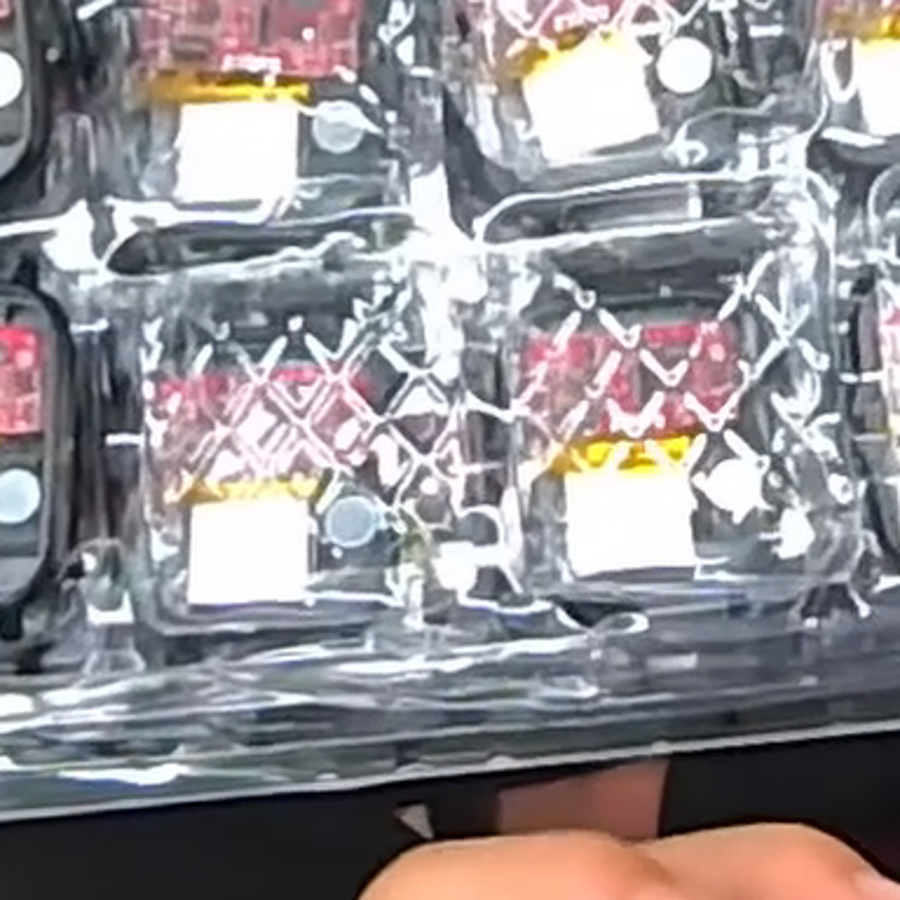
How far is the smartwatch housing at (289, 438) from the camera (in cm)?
21.2
